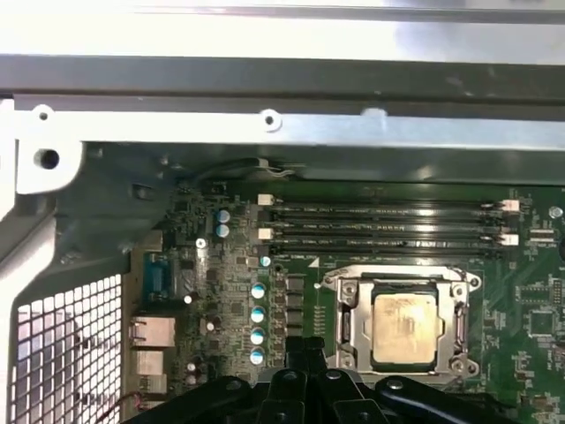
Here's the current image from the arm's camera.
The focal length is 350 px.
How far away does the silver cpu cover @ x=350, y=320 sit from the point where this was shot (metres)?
Approximately 0.219 m.
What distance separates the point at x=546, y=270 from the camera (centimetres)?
Roughly 22.4 cm.
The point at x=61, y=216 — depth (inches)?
Its depth is about 3.8 in.
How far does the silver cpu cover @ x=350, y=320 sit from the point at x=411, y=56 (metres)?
The distance is about 0.190 m.
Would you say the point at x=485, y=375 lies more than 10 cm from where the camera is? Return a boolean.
True
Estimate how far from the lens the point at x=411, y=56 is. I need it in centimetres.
That's 25.1 cm.
